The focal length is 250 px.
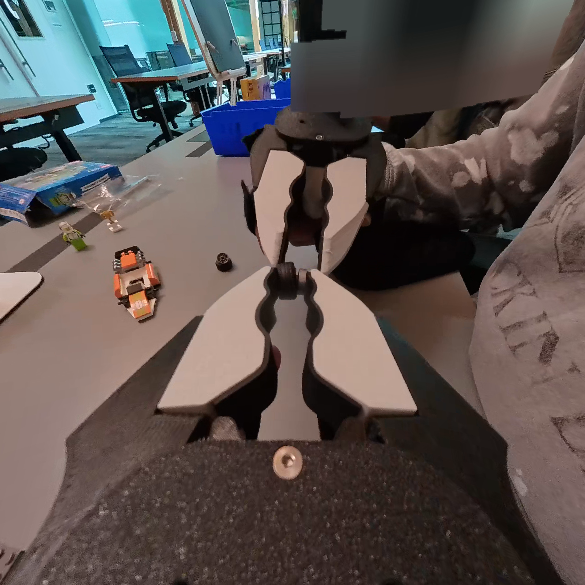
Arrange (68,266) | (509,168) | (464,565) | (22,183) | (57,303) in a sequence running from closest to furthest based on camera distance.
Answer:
1. (464,565)
2. (509,168)
3. (57,303)
4. (68,266)
5. (22,183)

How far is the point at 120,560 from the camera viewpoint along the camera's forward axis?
1.47 inches

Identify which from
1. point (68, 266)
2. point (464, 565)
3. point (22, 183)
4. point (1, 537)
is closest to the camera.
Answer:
point (464, 565)

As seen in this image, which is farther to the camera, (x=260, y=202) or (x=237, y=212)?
(x=237, y=212)

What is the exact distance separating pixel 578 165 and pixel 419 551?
0.260 m

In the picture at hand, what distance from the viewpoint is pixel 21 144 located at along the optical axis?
3430 mm

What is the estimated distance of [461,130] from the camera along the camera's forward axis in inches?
28.91

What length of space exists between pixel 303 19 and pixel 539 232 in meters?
0.218

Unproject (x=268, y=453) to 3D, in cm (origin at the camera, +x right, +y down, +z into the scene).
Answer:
(-0.5, 3.3, 5.0)

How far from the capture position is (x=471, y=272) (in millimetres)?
362

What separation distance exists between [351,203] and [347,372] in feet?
0.376

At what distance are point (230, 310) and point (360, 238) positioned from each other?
266 mm

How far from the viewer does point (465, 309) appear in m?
0.259

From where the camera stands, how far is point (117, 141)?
3795mm

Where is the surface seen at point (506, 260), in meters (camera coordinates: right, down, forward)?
(0.186, -0.028, 0.215)

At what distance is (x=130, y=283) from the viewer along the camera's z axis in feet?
0.953

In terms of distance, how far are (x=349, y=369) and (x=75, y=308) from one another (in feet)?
1.150

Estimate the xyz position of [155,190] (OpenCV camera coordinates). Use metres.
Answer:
(-0.298, -0.219, 0.532)

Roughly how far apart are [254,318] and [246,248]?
28.2 centimetres

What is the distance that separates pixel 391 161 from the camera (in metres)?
0.267

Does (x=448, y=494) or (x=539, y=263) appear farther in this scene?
(x=539, y=263)

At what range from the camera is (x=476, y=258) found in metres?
0.368
